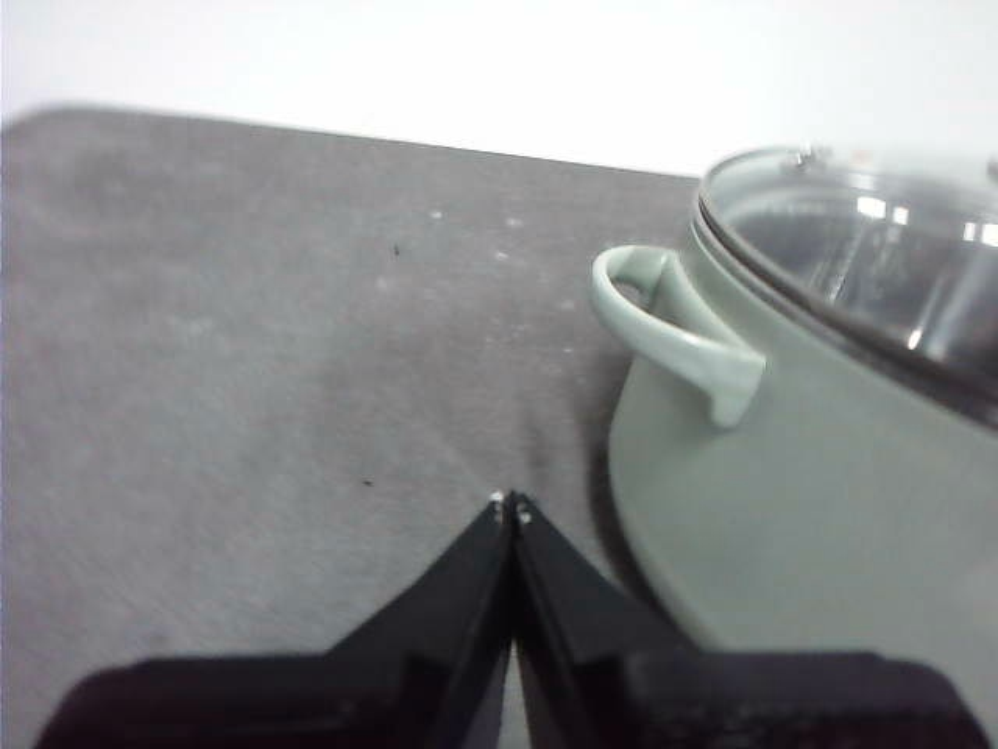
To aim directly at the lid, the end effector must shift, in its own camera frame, up.
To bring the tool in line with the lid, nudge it right.
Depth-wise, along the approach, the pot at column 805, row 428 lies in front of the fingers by 6 centimeters.
